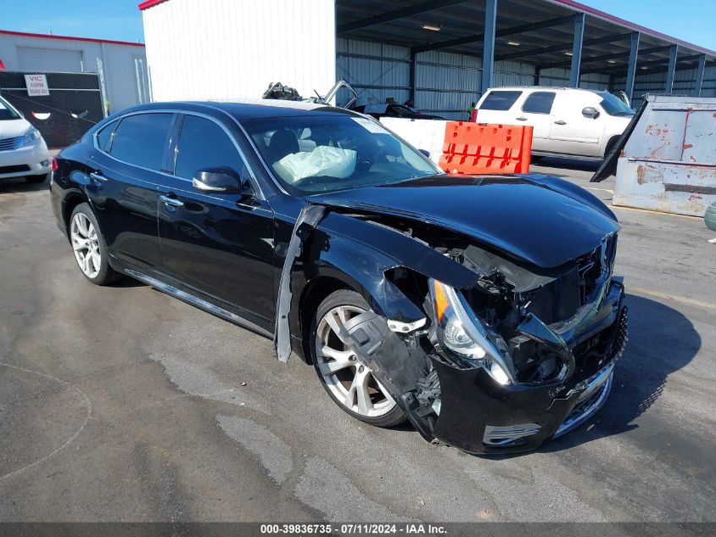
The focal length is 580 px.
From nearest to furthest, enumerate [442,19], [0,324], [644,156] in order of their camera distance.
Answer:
[0,324]
[644,156]
[442,19]

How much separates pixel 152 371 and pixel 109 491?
1242 mm

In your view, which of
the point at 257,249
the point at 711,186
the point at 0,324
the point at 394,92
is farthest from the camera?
the point at 394,92

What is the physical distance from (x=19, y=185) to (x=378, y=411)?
443 inches

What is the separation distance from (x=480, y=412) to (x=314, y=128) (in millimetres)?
2374

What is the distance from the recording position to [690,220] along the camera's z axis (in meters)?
8.34

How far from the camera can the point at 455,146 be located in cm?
1081

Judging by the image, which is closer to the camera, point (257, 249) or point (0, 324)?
point (257, 249)

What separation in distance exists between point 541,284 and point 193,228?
7.51ft

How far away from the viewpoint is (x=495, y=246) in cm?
264

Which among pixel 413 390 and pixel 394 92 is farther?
pixel 394 92

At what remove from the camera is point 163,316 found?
15.6ft

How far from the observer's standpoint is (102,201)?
475cm

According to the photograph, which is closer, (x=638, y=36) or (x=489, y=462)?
(x=489, y=462)

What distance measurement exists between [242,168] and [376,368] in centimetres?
165

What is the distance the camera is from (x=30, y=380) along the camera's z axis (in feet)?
12.1

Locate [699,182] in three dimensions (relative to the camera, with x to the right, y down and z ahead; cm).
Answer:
(495, -124, 839)

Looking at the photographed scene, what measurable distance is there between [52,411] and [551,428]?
272cm

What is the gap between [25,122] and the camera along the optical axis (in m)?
11.0

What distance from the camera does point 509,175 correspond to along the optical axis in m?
4.07

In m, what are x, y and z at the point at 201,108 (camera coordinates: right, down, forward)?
(-1.12, -1.15, 4.15)

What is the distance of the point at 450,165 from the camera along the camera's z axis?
1089 centimetres

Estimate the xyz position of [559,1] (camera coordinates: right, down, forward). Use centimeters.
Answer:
(704, -934, 2022)
